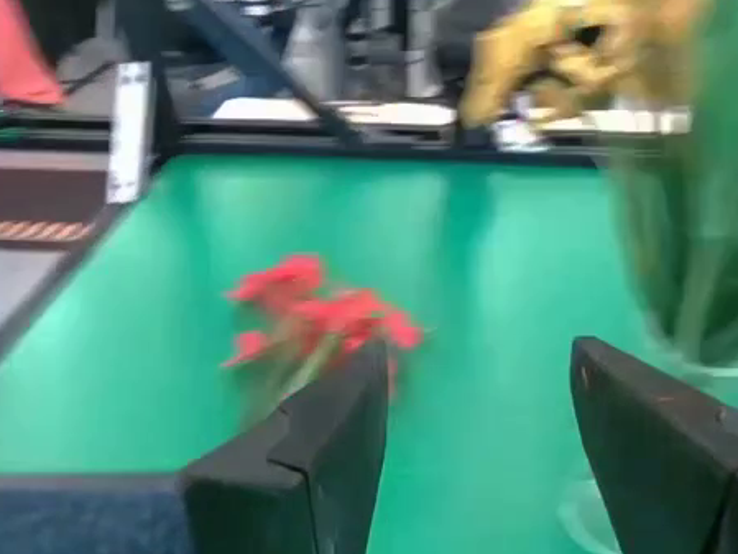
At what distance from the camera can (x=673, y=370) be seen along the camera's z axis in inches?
7.92

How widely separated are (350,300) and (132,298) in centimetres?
19.1

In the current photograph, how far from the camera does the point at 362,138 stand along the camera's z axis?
622 mm

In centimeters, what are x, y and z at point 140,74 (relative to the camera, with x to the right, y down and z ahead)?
(-23.9, -21.4, 58.6)

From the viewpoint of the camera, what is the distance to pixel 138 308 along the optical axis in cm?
44.0

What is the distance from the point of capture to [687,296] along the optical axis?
0.175 m

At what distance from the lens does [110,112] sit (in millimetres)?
710

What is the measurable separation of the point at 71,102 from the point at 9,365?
3.051 m

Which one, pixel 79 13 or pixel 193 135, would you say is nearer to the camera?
pixel 193 135

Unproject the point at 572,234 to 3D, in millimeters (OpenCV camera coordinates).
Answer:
(198, -41, 497)

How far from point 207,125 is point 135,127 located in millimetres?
112

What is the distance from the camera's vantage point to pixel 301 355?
364mm

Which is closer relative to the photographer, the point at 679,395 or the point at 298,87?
the point at 679,395

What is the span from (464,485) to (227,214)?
358 millimetres

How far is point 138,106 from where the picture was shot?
58.3 cm

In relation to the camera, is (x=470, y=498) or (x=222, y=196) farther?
(x=222, y=196)

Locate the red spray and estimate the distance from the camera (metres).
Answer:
(316, 311), 0.377 metres

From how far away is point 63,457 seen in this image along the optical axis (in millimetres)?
337
